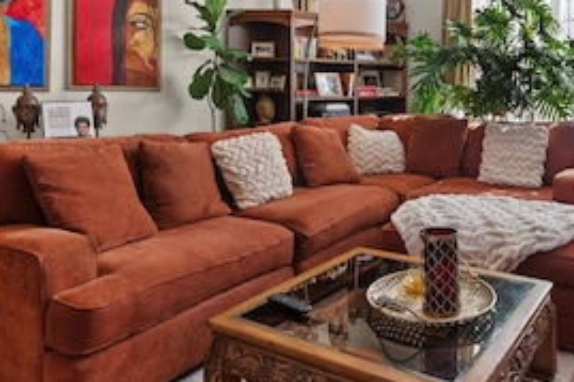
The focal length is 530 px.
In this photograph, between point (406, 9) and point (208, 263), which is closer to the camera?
point (208, 263)

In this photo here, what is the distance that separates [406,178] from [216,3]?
209 cm

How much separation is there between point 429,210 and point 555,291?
686 mm

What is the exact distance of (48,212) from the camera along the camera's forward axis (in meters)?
2.21

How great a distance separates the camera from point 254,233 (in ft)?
8.11

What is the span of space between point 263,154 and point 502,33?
2.11 meters

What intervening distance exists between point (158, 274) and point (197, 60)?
9.72 ft

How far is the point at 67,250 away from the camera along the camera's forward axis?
1.95m

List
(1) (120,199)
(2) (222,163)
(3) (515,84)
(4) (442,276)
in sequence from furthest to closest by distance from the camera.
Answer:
1. (3) (515,84)
2. (2) (222,163)
3. (1) (120,199)
4. (4) (442,276)

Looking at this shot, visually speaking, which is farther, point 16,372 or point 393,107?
point 393,107

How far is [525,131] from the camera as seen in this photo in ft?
10.9

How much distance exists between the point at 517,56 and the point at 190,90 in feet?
8.39

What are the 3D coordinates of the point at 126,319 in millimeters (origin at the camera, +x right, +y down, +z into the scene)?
(-480, 379, 1923)

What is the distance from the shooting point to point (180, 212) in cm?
264

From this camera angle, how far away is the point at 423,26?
5.13m

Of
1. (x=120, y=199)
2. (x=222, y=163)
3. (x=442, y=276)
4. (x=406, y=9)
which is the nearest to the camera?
(x=442, y=276)

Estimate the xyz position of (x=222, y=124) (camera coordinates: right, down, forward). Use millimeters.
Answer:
(-514, -623, 4791)

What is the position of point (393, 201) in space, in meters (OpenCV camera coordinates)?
(0.69, 0.05, 3.27)

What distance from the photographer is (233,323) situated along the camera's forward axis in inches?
64.8

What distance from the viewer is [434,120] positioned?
12.7 feet

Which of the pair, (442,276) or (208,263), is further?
(208,263)

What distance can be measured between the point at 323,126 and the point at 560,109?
177 centimetres

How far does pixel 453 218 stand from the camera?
2419mm
